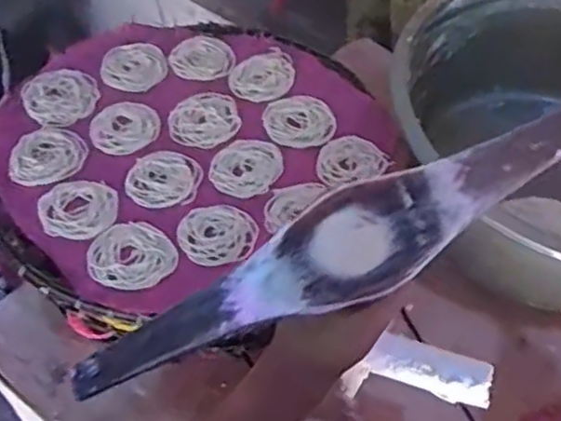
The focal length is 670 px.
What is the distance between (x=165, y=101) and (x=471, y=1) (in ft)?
1.248

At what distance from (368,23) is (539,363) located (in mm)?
566

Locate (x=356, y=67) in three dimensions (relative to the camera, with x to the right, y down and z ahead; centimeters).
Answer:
(10.8, -20.2, 95.3)

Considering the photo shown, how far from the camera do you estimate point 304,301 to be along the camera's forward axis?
34.7cm

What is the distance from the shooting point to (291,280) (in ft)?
1.162

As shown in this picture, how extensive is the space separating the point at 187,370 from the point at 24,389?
0.550 feet

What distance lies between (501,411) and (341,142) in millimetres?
316

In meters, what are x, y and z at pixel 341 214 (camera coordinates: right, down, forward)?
(0.034, 0.002, 0.371)

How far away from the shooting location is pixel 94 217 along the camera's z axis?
66.1 cm

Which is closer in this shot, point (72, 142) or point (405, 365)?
point (405, 365)

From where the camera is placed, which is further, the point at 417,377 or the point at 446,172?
the point at 417,377

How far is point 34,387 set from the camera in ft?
2.227

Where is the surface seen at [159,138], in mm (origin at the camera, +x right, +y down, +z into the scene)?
(-131, -78, 730)

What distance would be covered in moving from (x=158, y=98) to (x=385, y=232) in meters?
0.468

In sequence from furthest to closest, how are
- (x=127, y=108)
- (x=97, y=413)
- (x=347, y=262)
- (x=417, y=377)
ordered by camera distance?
(x=127, y=108) > (x=97, y=413) > (x=417, y=377) > (x=347, y=262)

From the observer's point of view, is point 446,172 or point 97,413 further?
point 97,413

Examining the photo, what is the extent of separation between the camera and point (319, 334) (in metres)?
0.394

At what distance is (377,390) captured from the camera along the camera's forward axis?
67.5 centimetres

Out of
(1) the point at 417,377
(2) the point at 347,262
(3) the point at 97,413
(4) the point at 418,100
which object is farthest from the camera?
(4) the point at 418,100

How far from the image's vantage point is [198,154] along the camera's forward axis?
72.2 cm

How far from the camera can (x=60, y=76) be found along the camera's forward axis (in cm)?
77.3

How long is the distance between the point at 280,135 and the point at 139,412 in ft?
1.047

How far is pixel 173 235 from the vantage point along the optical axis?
2.114ft
